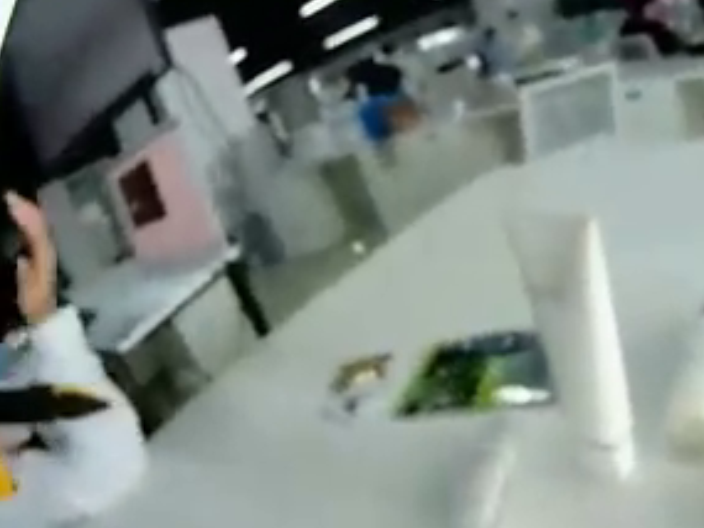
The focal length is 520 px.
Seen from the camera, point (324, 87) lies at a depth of 5.09 m.
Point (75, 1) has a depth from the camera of 0.72 m.
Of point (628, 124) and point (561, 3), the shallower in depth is point (628, 124).
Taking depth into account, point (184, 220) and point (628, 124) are 2.02 m apart.
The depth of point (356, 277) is 0.90 m.
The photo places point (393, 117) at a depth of 3.22 m.
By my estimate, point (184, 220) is 0.87 m from the camera.
